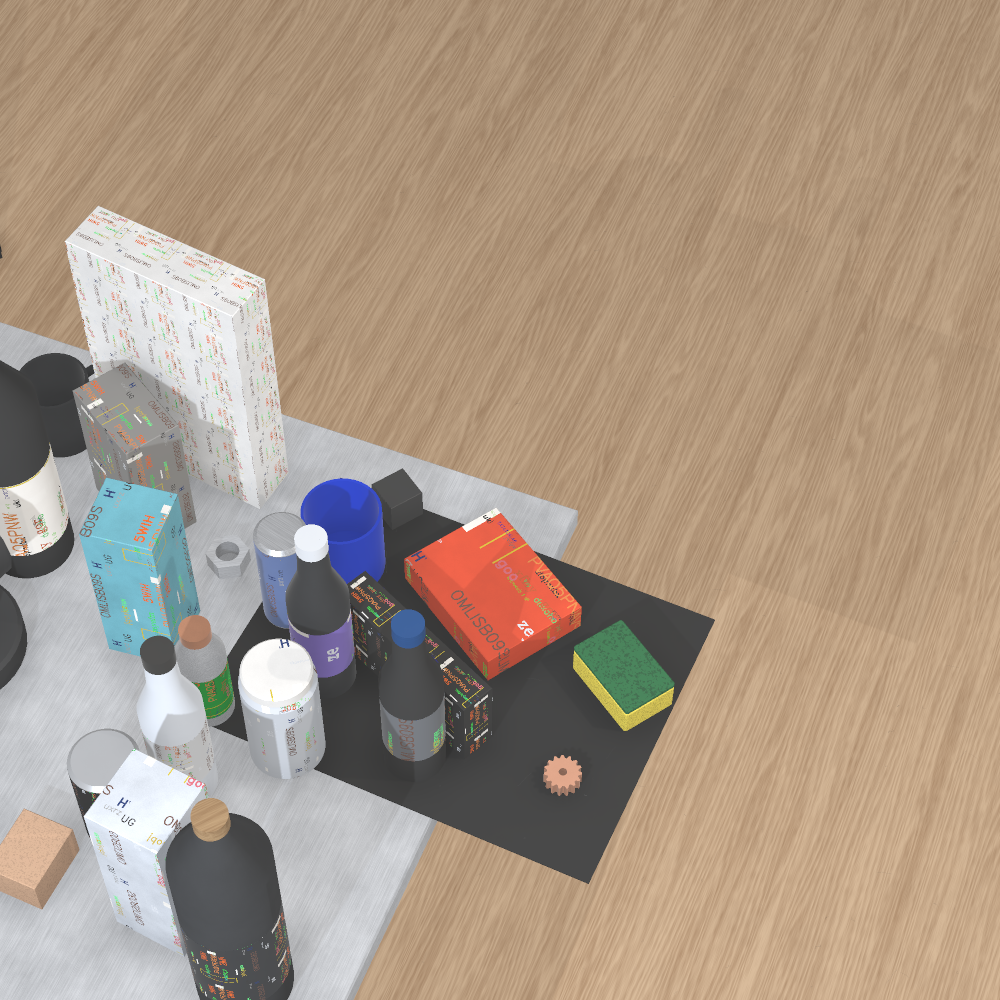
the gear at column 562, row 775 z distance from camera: 2.06 meters
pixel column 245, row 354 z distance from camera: 2.06 meters
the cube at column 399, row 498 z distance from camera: 2.20 meters
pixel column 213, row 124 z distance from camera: 3.51 meters
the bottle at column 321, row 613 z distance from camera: 1.99 meters
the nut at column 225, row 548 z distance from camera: 2.20 meters
